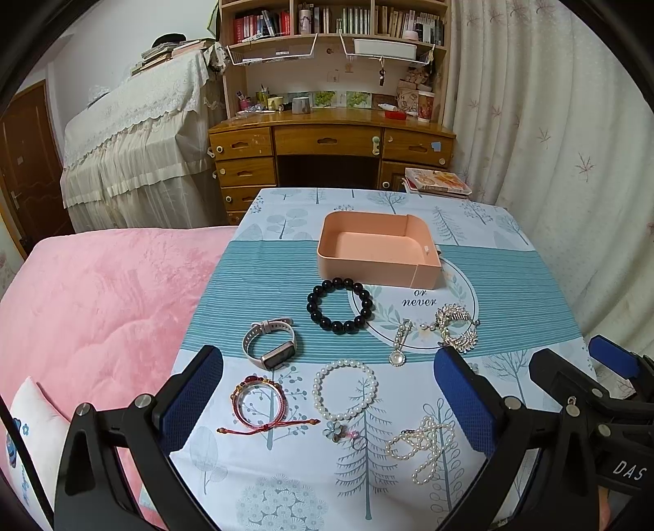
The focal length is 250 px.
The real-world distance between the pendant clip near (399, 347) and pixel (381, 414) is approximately 87 mm.
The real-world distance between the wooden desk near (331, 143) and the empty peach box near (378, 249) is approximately 823 mm.
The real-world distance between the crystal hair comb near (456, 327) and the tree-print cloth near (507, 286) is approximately 156 mm.
